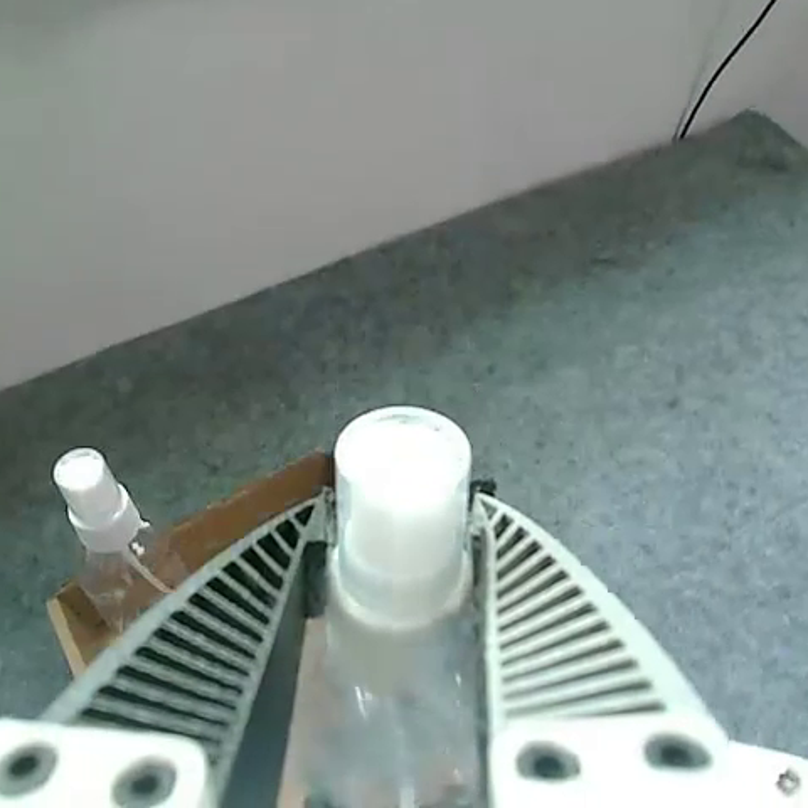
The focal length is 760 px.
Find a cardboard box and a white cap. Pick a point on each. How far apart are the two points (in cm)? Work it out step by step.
Cardboard box: at (209, 531), depth ~ 37.4 cm
White cap: at (101, 512), depth ~ 27.2 cm
Gap in the image plane ~ 3.0 cm
Depth gap = 37.4 - 27.2 = 10.2 cm
Total distance = sqrt(gap in the image plane**2 + depth gap**2) = sqrt(3.0**2 + 10.2**2) = 10.6 cm
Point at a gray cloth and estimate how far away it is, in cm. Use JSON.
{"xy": [659, 337], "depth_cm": 49.4}
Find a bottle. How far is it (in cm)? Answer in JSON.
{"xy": [132, 568], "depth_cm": 29.7}
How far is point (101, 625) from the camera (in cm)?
36.0
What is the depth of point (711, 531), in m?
0.401
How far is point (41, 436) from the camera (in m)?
0.451
